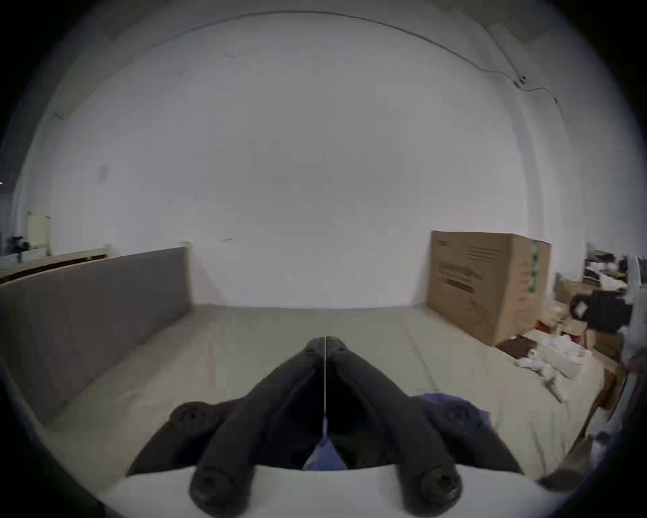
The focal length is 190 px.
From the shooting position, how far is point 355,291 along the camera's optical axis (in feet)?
3.657

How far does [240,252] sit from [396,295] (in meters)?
0.977

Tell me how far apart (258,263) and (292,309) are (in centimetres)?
33.4

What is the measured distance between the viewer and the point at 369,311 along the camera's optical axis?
1.114 meters

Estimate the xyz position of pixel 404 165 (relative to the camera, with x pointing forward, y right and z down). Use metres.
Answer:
(1.056, 0.510, -0.598)

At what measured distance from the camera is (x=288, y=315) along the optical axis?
3.395 ft

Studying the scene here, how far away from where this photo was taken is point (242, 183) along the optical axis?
0.991 metres

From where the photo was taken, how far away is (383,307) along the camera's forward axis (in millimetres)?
1141

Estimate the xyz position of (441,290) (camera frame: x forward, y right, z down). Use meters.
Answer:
(1.039, 0.728, 0.188)

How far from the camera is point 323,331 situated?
33.62 inches

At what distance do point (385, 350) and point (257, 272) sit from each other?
2.568 ft

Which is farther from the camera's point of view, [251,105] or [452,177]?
[452,177]

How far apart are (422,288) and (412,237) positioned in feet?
1.134

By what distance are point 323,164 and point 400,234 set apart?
0.620 metres

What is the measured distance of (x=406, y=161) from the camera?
3.456 ft

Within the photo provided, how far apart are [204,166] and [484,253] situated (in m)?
1.616

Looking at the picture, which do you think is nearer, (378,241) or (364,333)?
(364,333)

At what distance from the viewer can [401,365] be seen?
1.876ft

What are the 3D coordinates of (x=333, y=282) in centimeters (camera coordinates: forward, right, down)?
(109.8, 5.6, 12.8)

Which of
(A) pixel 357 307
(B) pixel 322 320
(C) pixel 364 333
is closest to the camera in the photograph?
(C) pixel 364 333

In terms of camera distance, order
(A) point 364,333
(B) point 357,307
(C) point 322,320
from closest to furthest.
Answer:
(A) point 364,333 → (C) point 322,320 → (B) point 357,307

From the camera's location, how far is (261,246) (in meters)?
1.043
